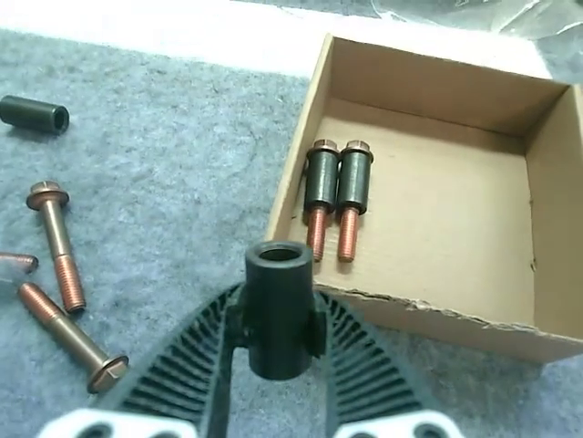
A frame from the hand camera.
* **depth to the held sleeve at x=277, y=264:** 10.2 centimetres
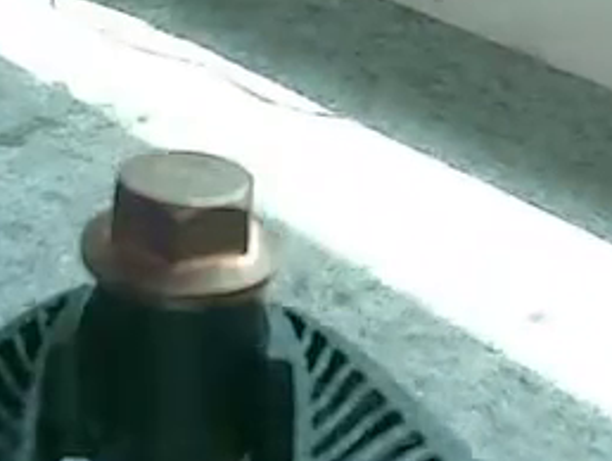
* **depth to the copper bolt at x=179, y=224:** 10.3 centimetres
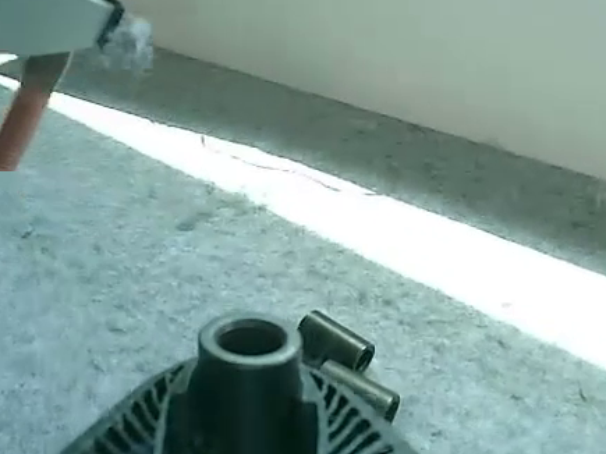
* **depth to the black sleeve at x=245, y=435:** 11.2 centimetres
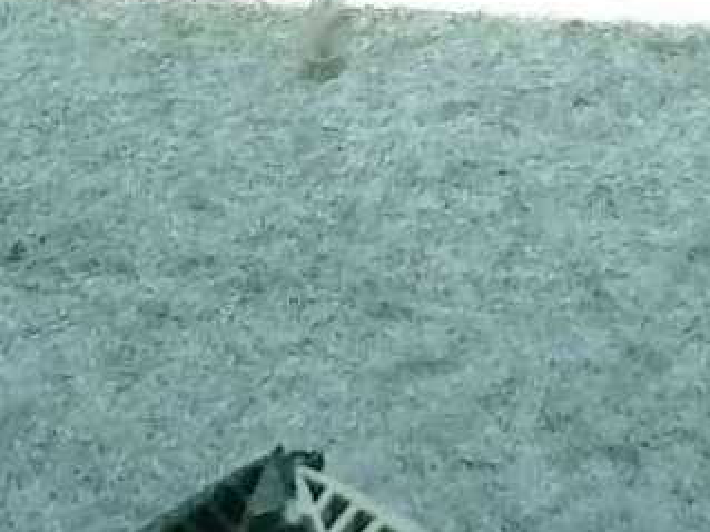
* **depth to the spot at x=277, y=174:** 25.4 centimetres
